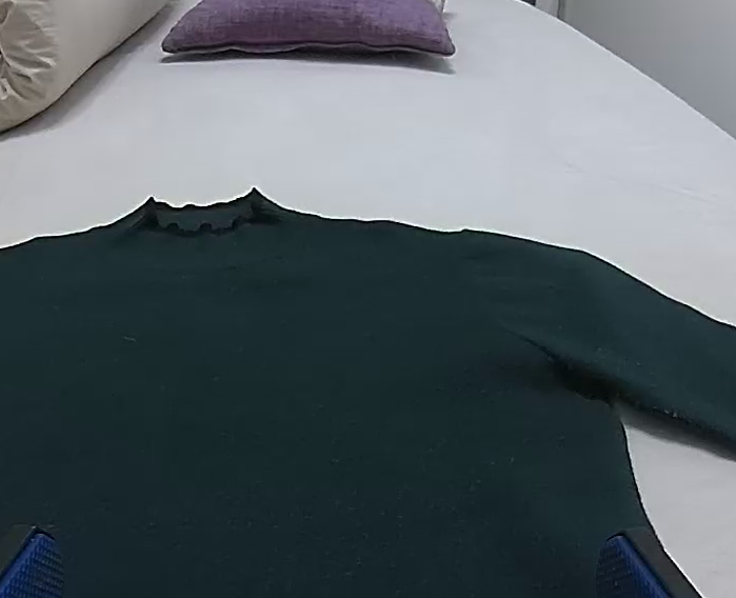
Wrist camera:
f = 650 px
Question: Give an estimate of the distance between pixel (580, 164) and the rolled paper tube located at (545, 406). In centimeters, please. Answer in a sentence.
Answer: I can't see the rolled paper tube here.

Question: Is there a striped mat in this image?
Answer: No.

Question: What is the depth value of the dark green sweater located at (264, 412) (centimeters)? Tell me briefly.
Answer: Somewhere near 39.5 cm.

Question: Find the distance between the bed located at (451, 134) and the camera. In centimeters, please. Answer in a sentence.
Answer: I'd say 76.5 cm.

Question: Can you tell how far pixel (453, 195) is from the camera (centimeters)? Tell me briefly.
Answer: Close to 64.6 cm.

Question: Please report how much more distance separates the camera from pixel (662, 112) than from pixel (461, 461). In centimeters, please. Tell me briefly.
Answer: Close to 56.3 cm.

